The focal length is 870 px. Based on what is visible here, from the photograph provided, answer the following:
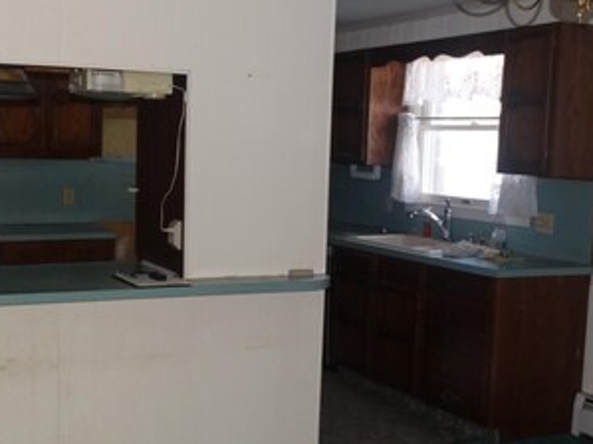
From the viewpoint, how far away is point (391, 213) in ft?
19.7

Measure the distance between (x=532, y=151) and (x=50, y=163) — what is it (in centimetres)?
326

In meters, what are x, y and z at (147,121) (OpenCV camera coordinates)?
(-0.70, -0.47, 4.03)

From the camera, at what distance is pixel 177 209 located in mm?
3748

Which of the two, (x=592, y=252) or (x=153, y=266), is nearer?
(x=153, y=266)

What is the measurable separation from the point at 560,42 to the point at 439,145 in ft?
4.05

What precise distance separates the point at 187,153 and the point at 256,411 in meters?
1.20

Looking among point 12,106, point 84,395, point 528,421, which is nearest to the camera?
point 84,395

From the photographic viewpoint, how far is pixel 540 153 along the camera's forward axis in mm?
4631

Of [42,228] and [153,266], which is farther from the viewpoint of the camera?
[42,228]

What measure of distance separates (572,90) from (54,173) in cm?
344

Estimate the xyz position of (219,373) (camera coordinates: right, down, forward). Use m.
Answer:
(-0.34, 0.67, 3.78)

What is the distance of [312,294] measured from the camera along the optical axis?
13.1 feet

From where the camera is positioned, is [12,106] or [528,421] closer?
[528,421]

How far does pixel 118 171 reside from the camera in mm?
6282

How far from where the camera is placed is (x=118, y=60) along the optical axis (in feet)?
11.3

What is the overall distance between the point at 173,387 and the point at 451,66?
2837 mm

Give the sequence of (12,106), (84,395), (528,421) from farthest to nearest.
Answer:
(12,106)
(528,421)
(84,395)

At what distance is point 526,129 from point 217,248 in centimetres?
190

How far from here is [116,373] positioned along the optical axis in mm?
3546

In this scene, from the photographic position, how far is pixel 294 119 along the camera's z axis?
12.8ft

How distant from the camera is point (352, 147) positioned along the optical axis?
236 inches

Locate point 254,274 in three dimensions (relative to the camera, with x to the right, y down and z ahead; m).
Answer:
(-0.19, 0.23, 3.86)
